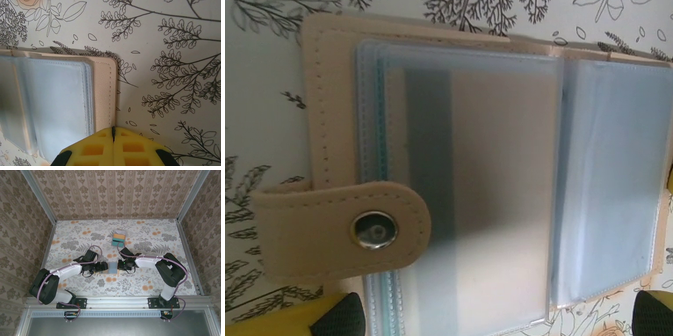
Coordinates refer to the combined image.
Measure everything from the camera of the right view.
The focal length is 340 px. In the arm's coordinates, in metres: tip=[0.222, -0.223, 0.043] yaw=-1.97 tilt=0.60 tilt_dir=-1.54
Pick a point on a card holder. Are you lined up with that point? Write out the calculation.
Card holder: at (471, 192)
Going straight down, the gripper lands at: (462, 275)
Offset right in the image ≈ 0.004 m
Offset up in the image ≈ 0.028 m
Image right, in the arm's axes = (cos(yaw), sin(yaw)) = (cos(-1.97), sin(-1.97)) = (-0.389, -0.921)
Image up, in the arm's axes = (-sin(yaw), cos(yaw)) = (0.921, -0.389)
Move = offset right × image right + offset up × image up = 0.004 × (-0.389, -0.921) + 0.028 × (0.921, -0.389) = (0.024, -0.015) m
New position = tip + move = (0.222, -0.223) + (0.024, -0.015) = (0.246, -0.238) m
Length of the move = √(0.024² + (-0.015)²) = 0.028 m
Lined up (within 0.02 m)? 0.028 ≥ 0.02, so no
